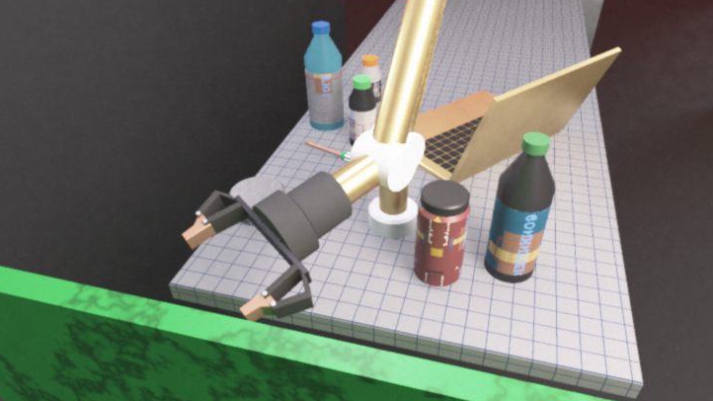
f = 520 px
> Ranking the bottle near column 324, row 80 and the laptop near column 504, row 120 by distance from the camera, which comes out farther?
the bottle
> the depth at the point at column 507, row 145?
85 cm
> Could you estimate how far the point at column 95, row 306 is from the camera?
35 cm
